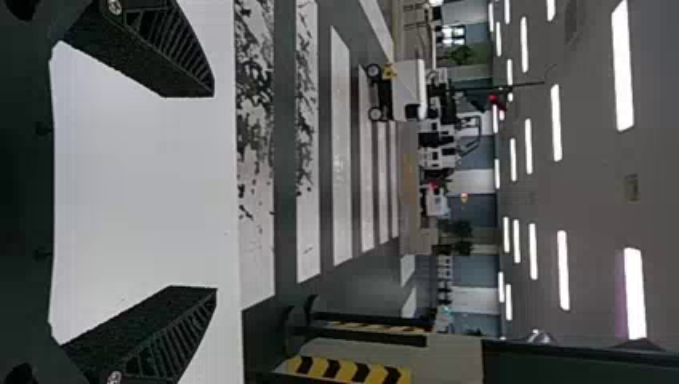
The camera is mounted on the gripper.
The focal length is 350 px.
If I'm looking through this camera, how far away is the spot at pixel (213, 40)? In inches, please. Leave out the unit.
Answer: 21.0
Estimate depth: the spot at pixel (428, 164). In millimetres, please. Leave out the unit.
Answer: 8967
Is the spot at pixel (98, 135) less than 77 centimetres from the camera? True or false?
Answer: True
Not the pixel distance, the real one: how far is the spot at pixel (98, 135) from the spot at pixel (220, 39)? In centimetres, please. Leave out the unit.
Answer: 26.9
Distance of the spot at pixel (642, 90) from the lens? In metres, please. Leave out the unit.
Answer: 3.078
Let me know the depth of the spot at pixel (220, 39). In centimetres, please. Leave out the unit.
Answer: 54.8
